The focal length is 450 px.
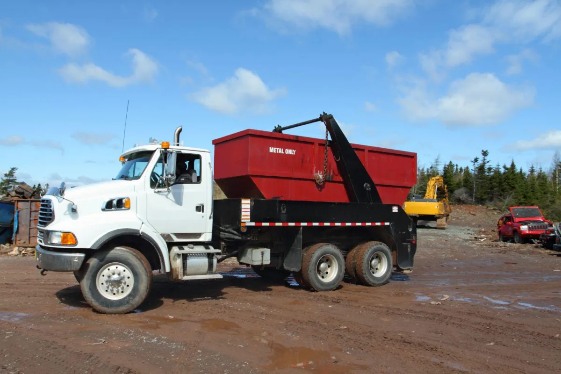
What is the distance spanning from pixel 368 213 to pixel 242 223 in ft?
11.2

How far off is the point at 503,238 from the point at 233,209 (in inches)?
833

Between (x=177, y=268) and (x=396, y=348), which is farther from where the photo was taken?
(x=177, y=268)

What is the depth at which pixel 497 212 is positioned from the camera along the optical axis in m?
53.8

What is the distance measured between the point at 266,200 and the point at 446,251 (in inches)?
530

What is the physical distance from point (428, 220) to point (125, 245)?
98.1 ft

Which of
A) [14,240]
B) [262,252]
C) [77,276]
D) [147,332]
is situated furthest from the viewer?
[14,240]

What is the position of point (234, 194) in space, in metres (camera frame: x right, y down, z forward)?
(-1.03, 0.16, 9.97)

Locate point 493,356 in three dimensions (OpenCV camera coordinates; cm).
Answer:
(264, 210, 553)

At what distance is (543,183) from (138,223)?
78.4 metres

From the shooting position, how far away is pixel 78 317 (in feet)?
23.2

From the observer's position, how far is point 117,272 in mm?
7398

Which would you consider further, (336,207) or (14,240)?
(14,240)

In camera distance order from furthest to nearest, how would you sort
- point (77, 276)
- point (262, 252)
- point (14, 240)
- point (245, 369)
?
1. point (14, 240)
2. point (262, 252)
3. point (77, 276)
4. point (245, 369)

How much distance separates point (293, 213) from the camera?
30.5 feet

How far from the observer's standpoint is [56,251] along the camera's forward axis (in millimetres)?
7250

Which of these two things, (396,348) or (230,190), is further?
(230,190)

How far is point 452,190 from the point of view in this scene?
70500 millimetres

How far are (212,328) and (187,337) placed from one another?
0.55 metres

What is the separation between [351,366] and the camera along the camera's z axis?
203 inches

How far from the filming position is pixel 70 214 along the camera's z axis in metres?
7.29

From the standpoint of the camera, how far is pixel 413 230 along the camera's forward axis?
1142cm

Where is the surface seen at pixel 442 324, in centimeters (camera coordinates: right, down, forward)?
(255, 217, 702)
